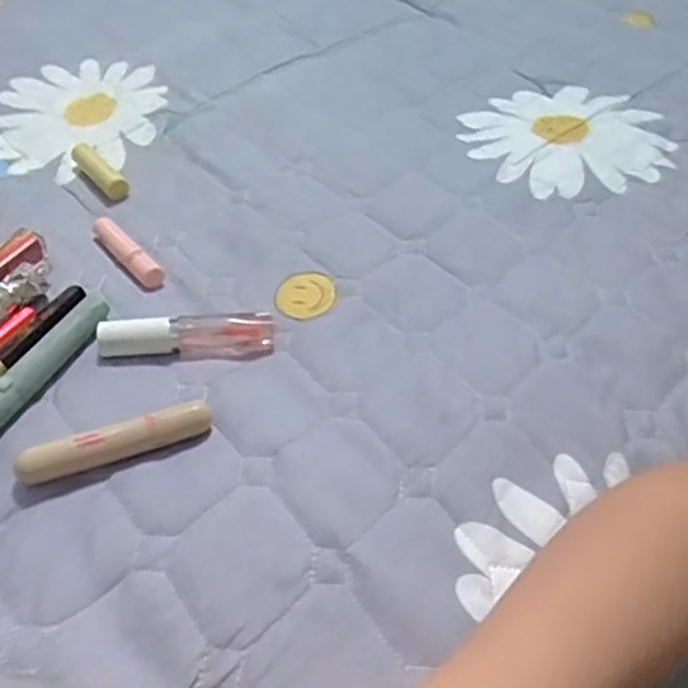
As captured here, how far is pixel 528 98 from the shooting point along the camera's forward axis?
68.5cm

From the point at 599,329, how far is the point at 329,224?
0.697 ft

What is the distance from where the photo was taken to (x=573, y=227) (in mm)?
540

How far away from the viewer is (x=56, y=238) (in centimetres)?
53.6

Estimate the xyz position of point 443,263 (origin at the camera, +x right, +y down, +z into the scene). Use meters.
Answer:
(0.071, -0.057, 0.518)

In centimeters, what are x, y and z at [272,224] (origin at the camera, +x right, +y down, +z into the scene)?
(-5.4, -9.1, 55.1)

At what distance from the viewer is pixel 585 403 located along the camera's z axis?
0.431m

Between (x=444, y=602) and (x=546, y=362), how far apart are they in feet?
0.560

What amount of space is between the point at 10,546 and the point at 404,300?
0.905ft

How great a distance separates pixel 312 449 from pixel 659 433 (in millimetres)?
198

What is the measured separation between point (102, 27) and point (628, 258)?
592 mm

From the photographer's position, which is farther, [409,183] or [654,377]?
[409,183]

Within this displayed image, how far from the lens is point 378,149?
0.620m

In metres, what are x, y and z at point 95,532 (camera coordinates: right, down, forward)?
(-0.126, 0.095, 0.369)

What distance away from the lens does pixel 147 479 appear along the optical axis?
392mm

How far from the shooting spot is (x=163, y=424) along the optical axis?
0.395 metres

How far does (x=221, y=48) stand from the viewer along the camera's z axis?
31.15 inches

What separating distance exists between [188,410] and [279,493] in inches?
2.75

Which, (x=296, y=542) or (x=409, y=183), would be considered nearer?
(x=296, y=542)

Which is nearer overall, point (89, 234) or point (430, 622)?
point (430, 622)

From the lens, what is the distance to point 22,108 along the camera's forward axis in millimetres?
668

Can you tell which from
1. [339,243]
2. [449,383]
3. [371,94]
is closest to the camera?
[449,383]

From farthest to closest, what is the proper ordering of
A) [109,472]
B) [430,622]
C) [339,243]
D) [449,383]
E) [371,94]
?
[371,94]
[339,243]
[449,383]
[109,472]
[430,622]
